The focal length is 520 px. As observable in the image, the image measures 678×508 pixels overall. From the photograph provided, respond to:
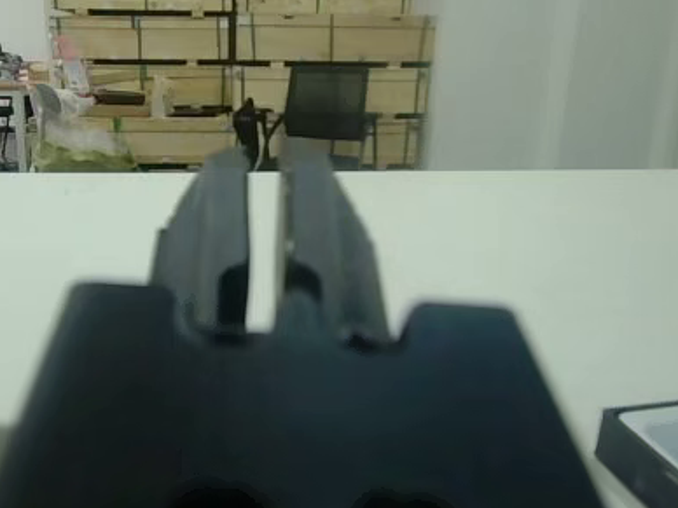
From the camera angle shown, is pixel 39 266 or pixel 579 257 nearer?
pixel 39 266

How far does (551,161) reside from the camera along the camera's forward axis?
2954 mm

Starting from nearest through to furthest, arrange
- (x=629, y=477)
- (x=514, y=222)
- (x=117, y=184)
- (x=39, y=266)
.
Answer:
(x=629, y=477) → (x=39, y=266) → (x=514, y=222) → (x=117, y=184)

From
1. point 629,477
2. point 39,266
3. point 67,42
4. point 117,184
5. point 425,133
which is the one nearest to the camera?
point 629,477

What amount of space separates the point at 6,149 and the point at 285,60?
186.9 centimetres

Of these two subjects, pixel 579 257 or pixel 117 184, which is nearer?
pixel 579 257

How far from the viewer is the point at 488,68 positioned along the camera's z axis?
9.126 ft

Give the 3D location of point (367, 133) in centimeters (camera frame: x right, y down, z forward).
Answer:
(16.1, -67.2, 287.4)

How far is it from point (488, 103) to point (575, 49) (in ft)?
1.60

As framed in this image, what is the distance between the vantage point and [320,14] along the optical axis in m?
2.68

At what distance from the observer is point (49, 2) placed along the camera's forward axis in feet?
8.04

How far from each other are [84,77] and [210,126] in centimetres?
69.0

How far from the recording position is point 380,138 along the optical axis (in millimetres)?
2951

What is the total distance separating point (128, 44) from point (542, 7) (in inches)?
85.23

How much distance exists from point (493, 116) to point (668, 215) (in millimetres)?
2415

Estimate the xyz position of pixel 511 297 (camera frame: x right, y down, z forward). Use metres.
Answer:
(0.114, 0.028, 0.377)

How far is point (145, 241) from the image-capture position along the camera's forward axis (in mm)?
451

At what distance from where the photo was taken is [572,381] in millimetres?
284

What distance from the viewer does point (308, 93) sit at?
2688 mm

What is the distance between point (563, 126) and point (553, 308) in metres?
2.83

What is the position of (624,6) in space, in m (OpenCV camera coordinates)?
(1.419, -1.246, 2.697)

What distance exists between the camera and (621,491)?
21.3 cm

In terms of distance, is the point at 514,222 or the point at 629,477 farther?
the point at 514,222
